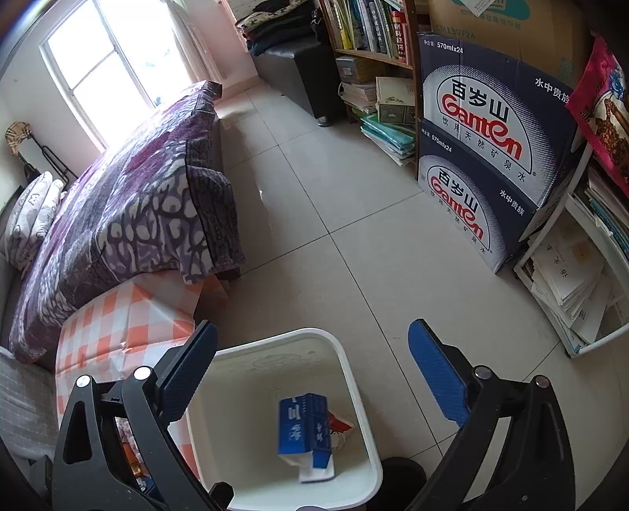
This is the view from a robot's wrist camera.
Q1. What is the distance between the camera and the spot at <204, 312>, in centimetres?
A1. Approx. 61.7 centimetres.

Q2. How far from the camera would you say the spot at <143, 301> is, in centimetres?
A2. Approx. 38.2 centimetres.

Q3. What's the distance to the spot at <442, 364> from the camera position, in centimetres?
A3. Approx. 7.3 centimetres.

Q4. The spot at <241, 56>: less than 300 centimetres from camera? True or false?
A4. True.

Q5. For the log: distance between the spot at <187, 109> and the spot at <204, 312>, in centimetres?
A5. Approx. 74.0 centimetres.

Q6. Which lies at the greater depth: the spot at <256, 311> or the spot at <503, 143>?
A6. The spot at <256, 311>.

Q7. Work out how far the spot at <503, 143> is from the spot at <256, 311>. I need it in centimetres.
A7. Approx. 66.9 centimetres.

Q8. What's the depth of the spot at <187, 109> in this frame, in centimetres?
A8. Approx. 70.4 centimetres.

